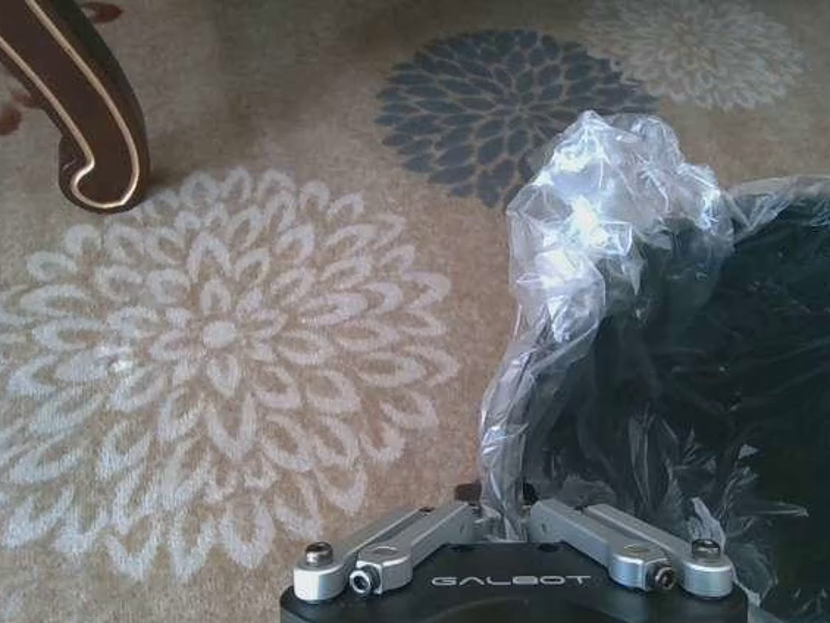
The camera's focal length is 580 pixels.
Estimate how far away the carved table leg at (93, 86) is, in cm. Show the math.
Real size ~ 7.5 cm
Edges: (46, 110), (122, 72)
Size in pixels = sqrt((122 - 46)**2 + (110 - 72)**2) = 85 px
Distance = focal length * real size / size in pixels = 580 * 7.5 / 85 = 51.2 cm
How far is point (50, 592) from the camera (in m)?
0.426
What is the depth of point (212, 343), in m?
0.544
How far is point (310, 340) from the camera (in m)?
0.555
